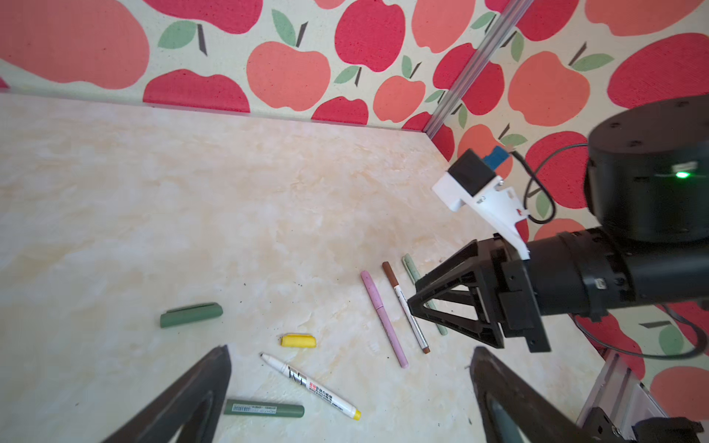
Question: Does the yellow cap at pixel (291, 340) need to move down or up in the image so that it reaches the sage green pen at pixel (412, 271)?
Answer: up

Question: Which side of the lilac-pink pen at pixel (370, 287) are the jaws on in the picture, left or right?
Answer: left

Question: The spot occupied by the sage green pen at pixel (412, 271) is where the lilac-pink pen at pixel (370, 287) needs to end up; what move in the camera's left/right, up/down and forward/back directions gets it there? I need it in cm.
Answer: right by 8.0 cm, up by 1.0 cm, forward by 6.0 cm

Question: On which side of the yellow cap at pixel (291, 340) do the gripper's jaws appear in the photo, left or right?
Answer: right

Question: If someone dragged the yellow cap at pixel (291, 340) to the sage green pen at pixel (412, 271), would that drag bring the object closer to the camera or farther from it?
Answer: farther

